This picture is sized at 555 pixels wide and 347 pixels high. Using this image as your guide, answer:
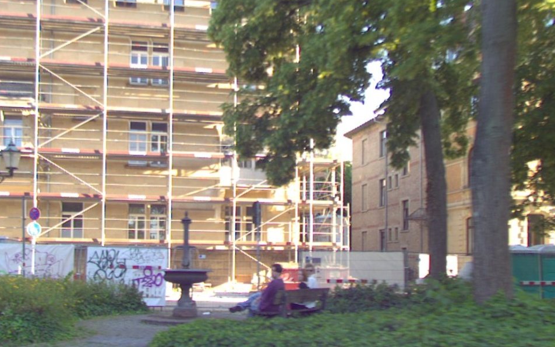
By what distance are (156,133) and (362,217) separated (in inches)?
982

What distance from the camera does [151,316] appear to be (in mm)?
13506

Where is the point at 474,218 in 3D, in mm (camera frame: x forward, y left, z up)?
(8621, -2760, -633)

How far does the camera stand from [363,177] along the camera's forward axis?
52.4 m

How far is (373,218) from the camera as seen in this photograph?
4990 cm

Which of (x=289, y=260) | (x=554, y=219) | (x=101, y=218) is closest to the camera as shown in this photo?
(x=101, y=218)

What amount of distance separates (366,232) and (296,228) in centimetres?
2238

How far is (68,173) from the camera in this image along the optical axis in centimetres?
2721

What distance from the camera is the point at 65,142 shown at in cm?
2742

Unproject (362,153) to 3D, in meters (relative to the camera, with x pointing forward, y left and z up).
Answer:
(53.08, -7.33, 1.62)

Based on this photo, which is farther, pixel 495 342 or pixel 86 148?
pixel 86 148

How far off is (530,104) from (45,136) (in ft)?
66.9

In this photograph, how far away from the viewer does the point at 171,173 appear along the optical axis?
2849 centimetres

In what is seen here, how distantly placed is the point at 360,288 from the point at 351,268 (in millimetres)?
3518

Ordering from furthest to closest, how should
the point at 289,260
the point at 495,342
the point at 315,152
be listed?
the point at 289,260 > the point at 315,152 > the point at 495,342

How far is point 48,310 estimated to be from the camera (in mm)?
9373

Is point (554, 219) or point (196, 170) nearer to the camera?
point (196, 170)

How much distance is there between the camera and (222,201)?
90.5 ft

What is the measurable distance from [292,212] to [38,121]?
43.4 feet

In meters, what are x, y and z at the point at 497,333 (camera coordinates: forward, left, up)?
(7.12, -2.59, -1.86)

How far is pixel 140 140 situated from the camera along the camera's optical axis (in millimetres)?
28557

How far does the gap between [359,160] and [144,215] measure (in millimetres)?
28947

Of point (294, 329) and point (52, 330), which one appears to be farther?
point (52, 330)
